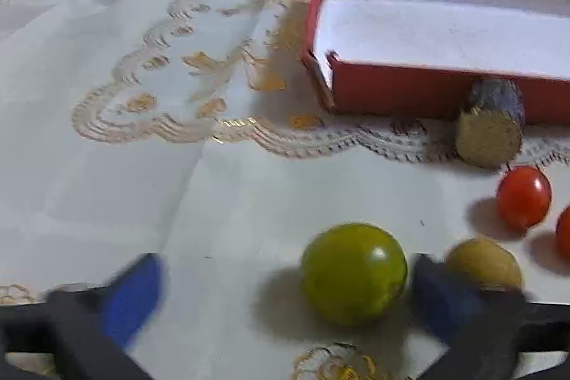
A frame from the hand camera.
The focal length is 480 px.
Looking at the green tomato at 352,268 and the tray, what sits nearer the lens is the green tomato.
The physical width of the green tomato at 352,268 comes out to 3 centimetres.
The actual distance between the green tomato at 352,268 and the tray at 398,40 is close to 23 centimetres.
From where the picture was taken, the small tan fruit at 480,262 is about 14 centimetres away.
